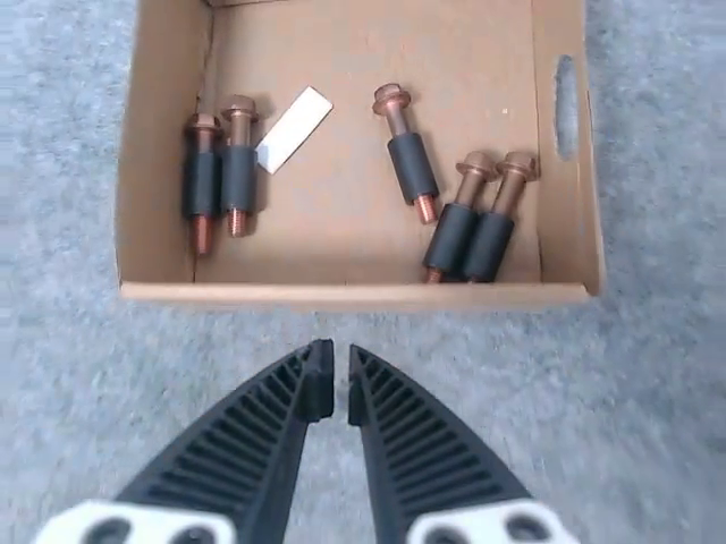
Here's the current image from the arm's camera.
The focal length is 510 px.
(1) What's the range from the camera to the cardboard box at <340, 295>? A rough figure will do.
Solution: The camera is 0.20m from the cardboard box at <340, 295>.
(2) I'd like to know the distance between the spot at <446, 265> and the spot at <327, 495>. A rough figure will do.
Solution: My estimate is 0.13m.
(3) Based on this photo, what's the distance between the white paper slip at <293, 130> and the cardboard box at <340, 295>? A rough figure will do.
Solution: The distance is about 0.13m.
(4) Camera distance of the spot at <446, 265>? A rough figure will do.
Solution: Maybe 0.25m.
